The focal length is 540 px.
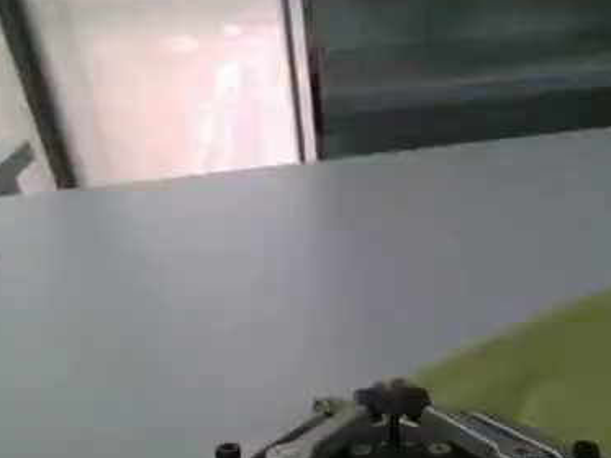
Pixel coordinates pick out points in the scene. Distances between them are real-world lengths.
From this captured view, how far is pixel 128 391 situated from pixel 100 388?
0.01 m

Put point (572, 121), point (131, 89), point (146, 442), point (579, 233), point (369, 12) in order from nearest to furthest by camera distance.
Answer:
point (146, 442) → point (579, 233) → point (369, 12) → point (572, 121) → point (131, 89)

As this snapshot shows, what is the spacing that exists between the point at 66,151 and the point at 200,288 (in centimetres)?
149.0

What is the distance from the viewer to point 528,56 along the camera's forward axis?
3.829 ft

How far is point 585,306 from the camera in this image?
10.28 inches

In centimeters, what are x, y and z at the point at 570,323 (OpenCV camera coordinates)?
(13.0, 4.6, 25.2)

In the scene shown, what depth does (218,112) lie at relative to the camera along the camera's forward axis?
1.61m

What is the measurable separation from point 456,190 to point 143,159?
140.6 cm

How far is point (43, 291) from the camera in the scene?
1.107 ft

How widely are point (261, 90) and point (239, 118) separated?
4.01 inches

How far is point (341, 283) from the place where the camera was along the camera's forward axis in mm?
310

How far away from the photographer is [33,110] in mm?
1581

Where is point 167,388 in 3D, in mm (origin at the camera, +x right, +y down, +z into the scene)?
(-61, 72, 246)

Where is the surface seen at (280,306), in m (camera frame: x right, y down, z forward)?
(-0.013, 0.043, 0.296)

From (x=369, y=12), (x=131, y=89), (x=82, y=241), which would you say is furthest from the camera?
(x=131, y=89)

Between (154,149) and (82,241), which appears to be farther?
(154,149)

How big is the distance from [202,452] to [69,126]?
159.1cm

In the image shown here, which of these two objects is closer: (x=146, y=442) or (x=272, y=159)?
(x=146, y=442)

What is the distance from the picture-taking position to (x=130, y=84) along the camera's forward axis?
1581mm

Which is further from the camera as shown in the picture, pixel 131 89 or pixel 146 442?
pixel 131 89

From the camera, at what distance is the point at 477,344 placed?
24.7 cm

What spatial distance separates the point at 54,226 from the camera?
426mm

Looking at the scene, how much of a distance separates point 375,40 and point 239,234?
1.09 meters
